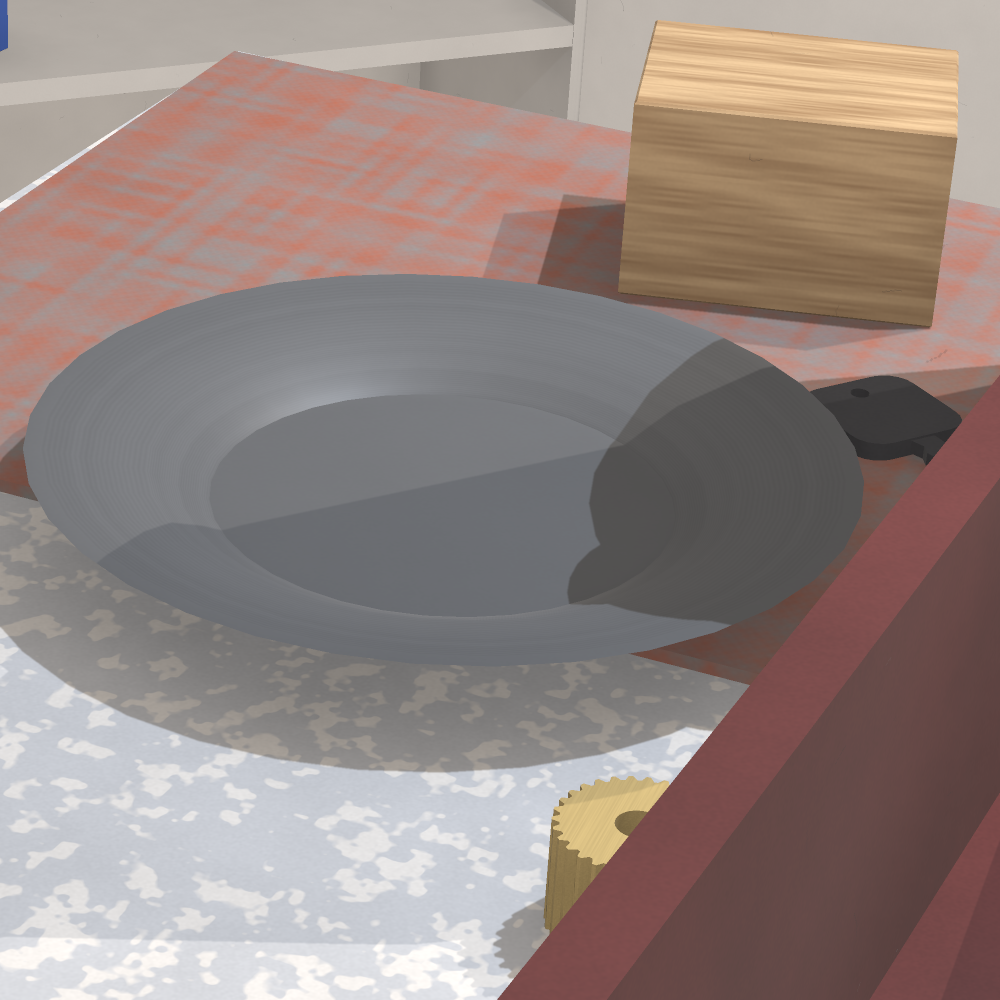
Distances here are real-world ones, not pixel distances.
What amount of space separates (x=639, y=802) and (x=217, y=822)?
0.227ft

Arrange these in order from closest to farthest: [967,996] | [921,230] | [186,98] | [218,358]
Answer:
[967,996], [218,358], [921,230], [186,98]

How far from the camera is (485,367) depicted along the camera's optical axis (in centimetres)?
63.7

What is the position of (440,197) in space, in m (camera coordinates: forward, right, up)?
(0.730, -0.013, 0.068)

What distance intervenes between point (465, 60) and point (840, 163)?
137.3 centimetres

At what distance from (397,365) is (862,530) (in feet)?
0.325

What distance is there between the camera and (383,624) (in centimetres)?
54.0

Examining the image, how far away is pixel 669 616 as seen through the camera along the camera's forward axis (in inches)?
21.45

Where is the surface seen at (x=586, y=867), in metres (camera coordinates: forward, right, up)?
(0.477, 0.013, -0.054)

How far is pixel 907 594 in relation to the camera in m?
0.430

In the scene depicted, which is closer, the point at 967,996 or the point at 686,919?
the point at 686,919

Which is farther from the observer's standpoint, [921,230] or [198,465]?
[921,230]

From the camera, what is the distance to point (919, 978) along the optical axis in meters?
0.476

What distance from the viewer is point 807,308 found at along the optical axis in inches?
26.98

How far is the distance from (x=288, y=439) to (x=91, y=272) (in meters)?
0.092

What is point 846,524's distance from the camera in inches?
22.60

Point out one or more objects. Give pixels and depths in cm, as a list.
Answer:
- block (790, 173): 67.2 cm

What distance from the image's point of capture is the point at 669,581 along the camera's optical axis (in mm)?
562
